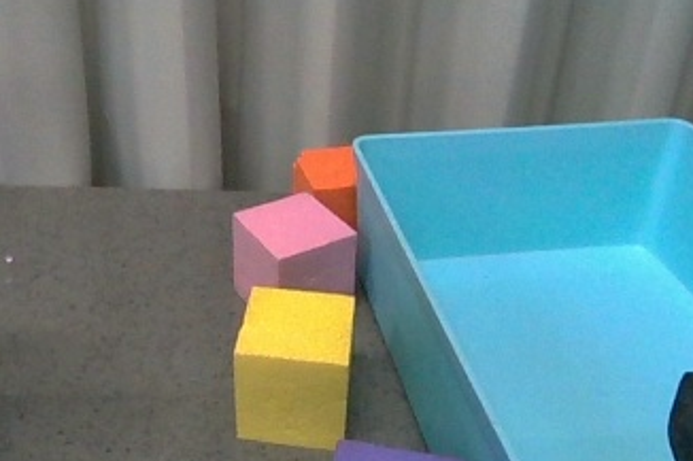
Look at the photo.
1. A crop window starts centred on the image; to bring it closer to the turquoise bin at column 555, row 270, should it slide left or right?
right
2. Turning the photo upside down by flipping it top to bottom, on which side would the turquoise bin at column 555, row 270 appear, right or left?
right
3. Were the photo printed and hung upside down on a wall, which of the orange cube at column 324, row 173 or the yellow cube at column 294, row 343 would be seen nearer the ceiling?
the yellow cube
